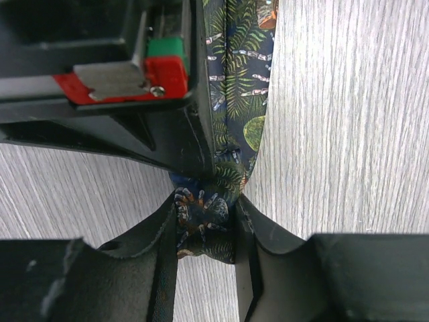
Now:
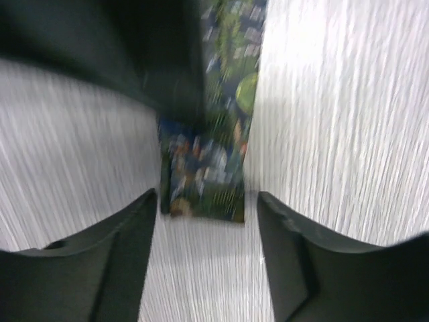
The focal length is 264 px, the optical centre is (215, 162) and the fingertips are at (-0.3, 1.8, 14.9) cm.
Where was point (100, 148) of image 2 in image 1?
[120, 184]
